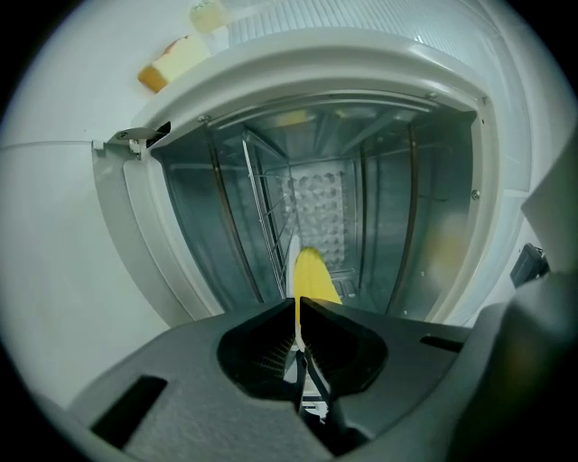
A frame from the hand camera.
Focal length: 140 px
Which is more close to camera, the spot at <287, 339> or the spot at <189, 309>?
spot at <287, 339>
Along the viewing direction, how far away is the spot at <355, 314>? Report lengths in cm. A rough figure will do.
7
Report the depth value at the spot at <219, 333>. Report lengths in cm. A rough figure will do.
5
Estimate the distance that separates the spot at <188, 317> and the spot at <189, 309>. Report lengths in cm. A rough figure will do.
1
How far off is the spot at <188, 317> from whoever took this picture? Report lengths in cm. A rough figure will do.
11
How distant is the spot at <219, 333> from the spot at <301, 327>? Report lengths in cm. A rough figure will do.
7
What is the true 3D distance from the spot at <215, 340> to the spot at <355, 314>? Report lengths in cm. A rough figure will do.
7
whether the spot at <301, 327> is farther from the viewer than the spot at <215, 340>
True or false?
true
